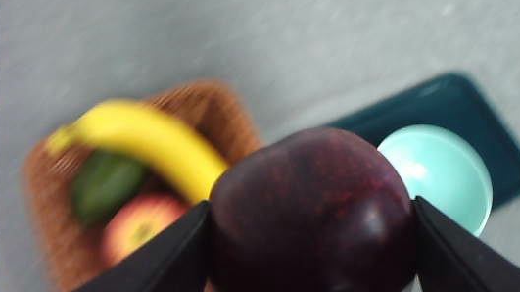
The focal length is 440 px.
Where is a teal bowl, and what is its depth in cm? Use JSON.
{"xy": [439, 175], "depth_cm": 47.6}
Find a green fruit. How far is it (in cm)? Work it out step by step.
Pixel: (106, 184)
Edges: (74, 212), (129, 157)
Apparent size = sqrt((129 - 74)**2 + (212 - 157)**2) = 78 px
Actual size ~ 6.6 cm
Distance from the camera = focal length * actual size / apparent size = 440 * 6.6 / 78 = 37.2 cm
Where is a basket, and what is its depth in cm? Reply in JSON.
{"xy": [52, 232], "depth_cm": 37.3}
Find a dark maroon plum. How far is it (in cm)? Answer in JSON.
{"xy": [313, 230], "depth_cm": 9.4}
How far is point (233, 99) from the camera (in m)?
0.43
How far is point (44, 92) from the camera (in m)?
0.49
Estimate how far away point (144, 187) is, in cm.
41.0
